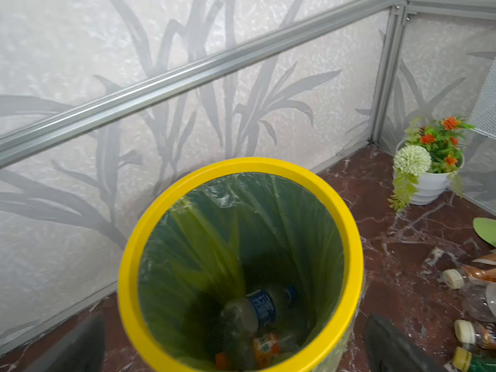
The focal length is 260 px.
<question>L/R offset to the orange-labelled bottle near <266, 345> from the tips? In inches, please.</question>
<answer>2 to the right</answer>
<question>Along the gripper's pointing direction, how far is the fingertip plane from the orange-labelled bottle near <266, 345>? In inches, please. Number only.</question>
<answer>9</answer>
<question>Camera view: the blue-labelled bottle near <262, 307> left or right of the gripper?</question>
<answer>right</answer>
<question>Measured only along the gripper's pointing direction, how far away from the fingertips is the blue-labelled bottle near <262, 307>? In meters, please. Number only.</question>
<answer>0.26</answer>
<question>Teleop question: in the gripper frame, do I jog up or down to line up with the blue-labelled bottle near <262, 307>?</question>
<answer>down</answer>
